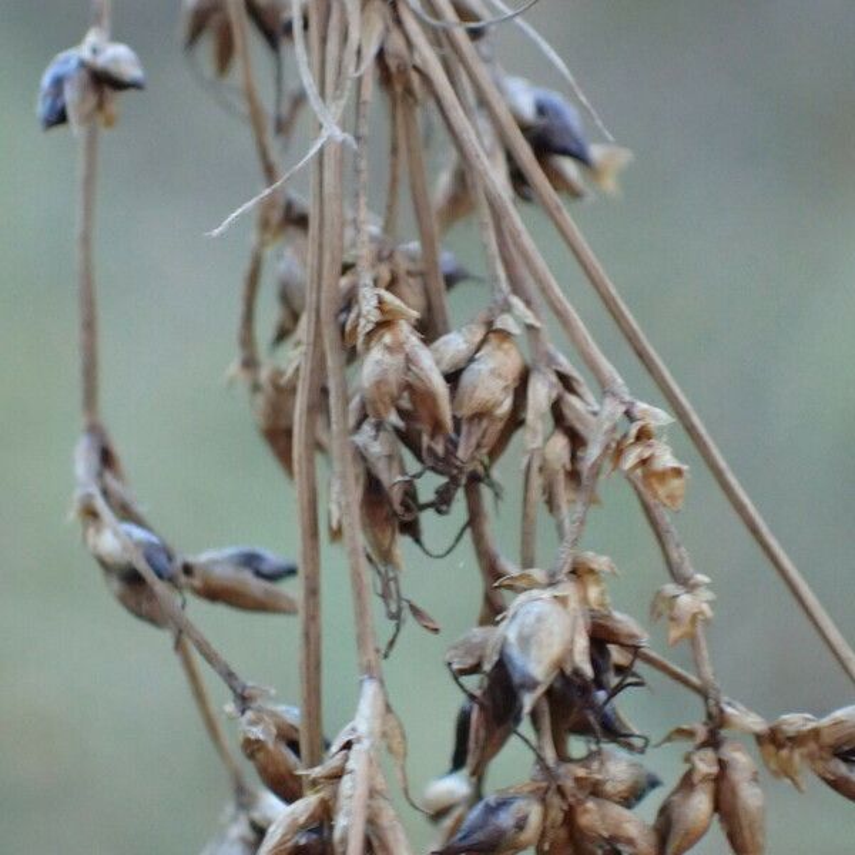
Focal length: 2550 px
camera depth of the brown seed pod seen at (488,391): 9 cm
